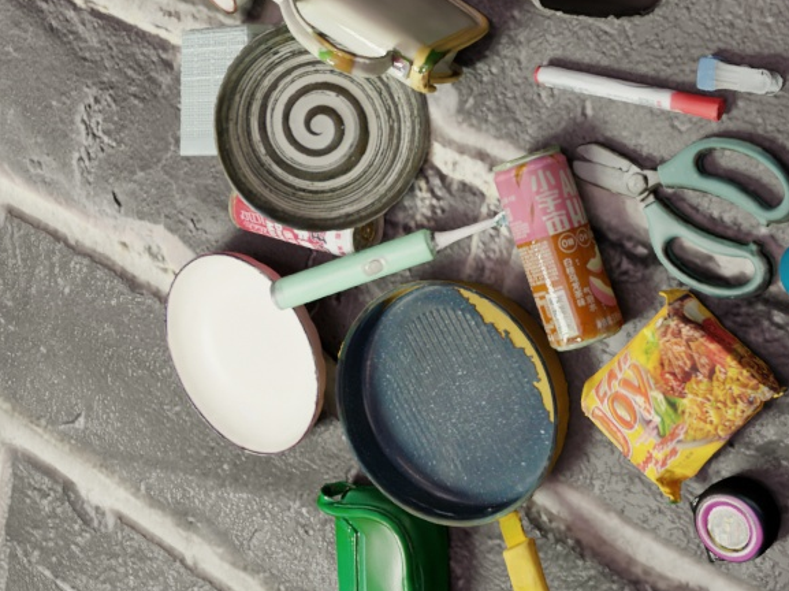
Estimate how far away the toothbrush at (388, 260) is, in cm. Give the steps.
Edges: (272, 298), (505, 218)
True span across the view ≈ 20.1 cm
Apparent span = √((505 - 272)² + (298 - 218)²) = 246 px
Focal length ≈ 1250 px
Depth = focal length · true span / apparent span = 1250 · 20.1 / 246 = 102.1 cm
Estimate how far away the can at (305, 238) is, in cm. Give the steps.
Edges: (229, 211), (381, 237)
True span across the view ≈ 13.5 cm
Apparent span = √((381 - 229)² + (237 - 211)²) = 154 px
Depth = focal length · true span / apparent span = 1250 · 13.5 / 154 = 109.6 cm
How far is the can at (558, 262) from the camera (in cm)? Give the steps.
Edges: (523, 156), (590, 344)
True span across the view ≈ 15.2 cm
Apparent span = √((590 - 523)² + (344 - 156)²) = 200 px
Depth = focal length · true span / apparent span = 1250 · 15.2 / 200 = 95.0 cm
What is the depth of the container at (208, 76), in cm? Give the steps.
Edges: (237, 25), (182, 156)
True span across the view ≈ 12.4 cm
Apparent span = √((237 - 182)² + (156 - 25)²) = 142 px
Depth = focal length · true span / apparent span = 1250 · 12.4 / 142 = 109.2 cm
